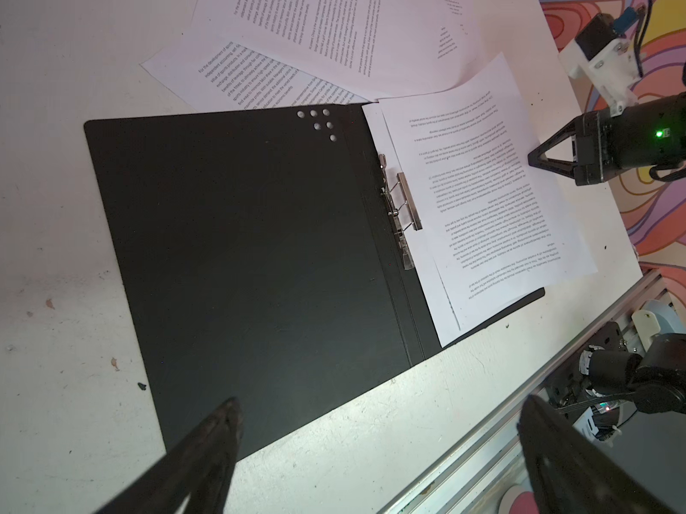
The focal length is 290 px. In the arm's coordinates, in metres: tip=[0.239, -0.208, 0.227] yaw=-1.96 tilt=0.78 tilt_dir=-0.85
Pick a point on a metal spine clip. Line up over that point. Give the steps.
Metal spine clip: pixel (415, 223)
Going straight down, the gripper lands at: (287, 354)
Gap right in the image ≈ 0.149 m
Gap up in the image ≈ 0.143 m
Image right, in the arm's axes = (cos(yaw), sin(yaw)) = (cos(-1.96), sin(-1.96)) = (-0.379, -0.925)
Image up, in the arm's axes = (-sin(yaw), cos(yaw)) = (0.925, -0.379)
Move = gap right × image right + gap up × image up = 0.149 × (-0.379, -0.925) + 0.143 × (0.925, -0.379) = (0.076, -0.192) m
Target = tip + move = (0.239, -0.208) + (0.076, -0.192) = (0.315, -0.400) m
Distance to move = √(0.076² + (-0.192)²) = 0.206 m
Lined up already (within 0.02 m)? 0.206 ≥ 0.02, so no
